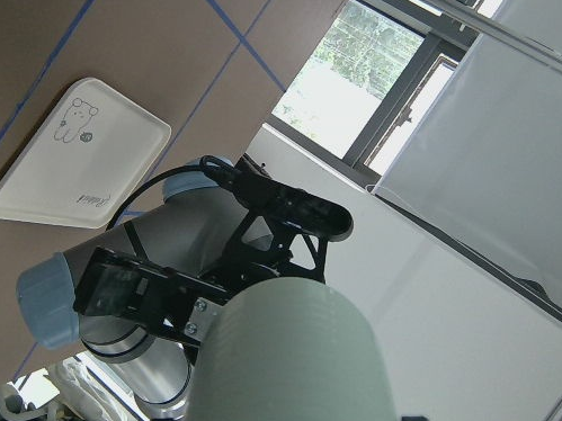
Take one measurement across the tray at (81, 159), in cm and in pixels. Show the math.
True size ≈ 22.4 cm
Opposite edges: (40, 223), (130, 100)
Size in the image = √((130 − 40)² + (223 − 100)²) = 152 px
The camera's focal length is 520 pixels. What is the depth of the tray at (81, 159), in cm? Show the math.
Depth = focal length × true size ÷ size in the image = 520 × 22.4 ÷ 152 = 76.6 cm
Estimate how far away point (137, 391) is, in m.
0.51
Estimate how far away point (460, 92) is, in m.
2.47
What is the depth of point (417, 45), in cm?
266.1
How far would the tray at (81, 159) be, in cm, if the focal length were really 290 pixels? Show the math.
Depth = focal length × true size ÷ size in the image = 290 × 22.4 ÷ 152 = 42.7 cm
